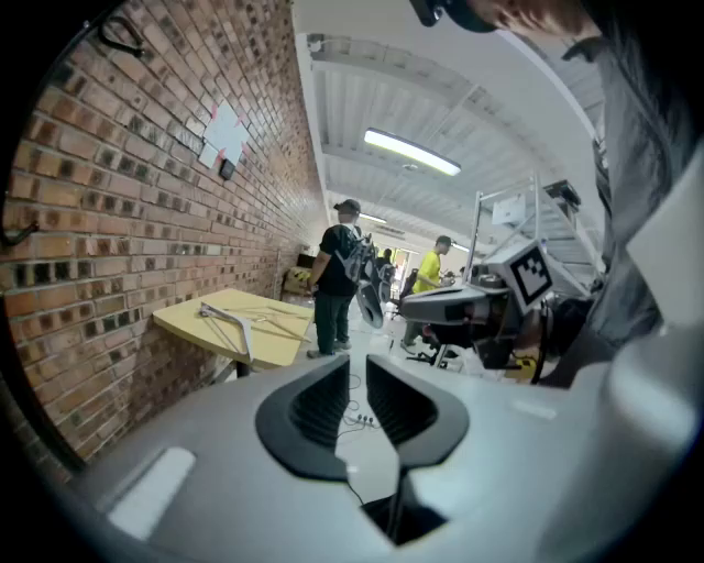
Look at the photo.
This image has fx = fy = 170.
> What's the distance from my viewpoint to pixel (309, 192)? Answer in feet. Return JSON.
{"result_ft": 7.9}
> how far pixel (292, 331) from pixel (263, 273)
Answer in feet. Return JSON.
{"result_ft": 3.6}
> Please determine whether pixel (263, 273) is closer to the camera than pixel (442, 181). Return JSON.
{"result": true}
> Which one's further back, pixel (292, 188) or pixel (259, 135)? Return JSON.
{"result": "pixel (292, 188)"}
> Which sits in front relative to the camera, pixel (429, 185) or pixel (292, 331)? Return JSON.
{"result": "pixel (292, 331)"}
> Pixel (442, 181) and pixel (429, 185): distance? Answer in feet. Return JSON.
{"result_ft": 0.9}
